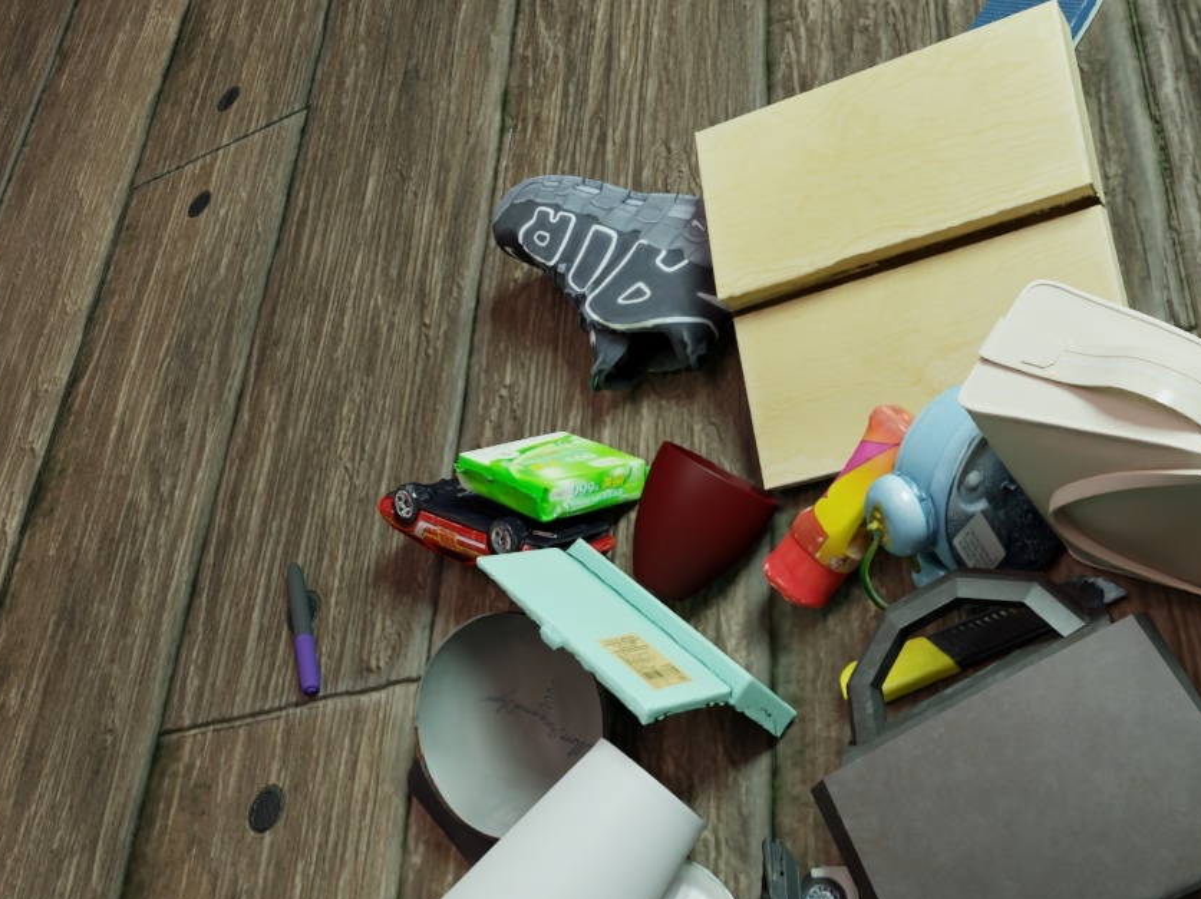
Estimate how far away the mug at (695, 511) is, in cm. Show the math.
Edge pixels: (725, 469), (656, 596)
Actual size ~ 9.7 cm
Size in the image = sqrt((725 - 656)**2 + (596 - 469)**2) = 145 px
Focal length ~ 1320 px
Depth = focal length * actual size / size in the image = 1320 * 9.7 / 145 = 88.3 cm
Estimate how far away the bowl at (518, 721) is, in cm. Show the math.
Edge pixels: (421, 804), (572, 655)
Actual size ~ 13.9 cm
Size in the image = sqrt((572 - 421)**2 + (804 - 655)**2) = 212 px
Depth = focal length * actual size / size in the image = 1320 * 13.9 / 212 = 86.5 cm
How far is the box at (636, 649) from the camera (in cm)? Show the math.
Edge pixels: (476, 562), (795, 715)
Actual size ~ 22.0 cm
Size in the image = sqrt((795 - 476)**2 + (715 - 562)**2) = 354 px
Depth = focal length * actual size / size in the image = 1320 * 22.0 / 354 = 82.0 cm
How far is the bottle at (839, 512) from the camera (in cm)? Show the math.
Edge pixels: (914, 415), (782, 597)
Actual size ~ 13.8 cm
Size in the image = sqrt((914 - 782)**2 + (597 - 415)**2) = 225 px
Depth = focal length * actual size / size in the image = 1320 * 13.8 / 225 = 81.0 cm
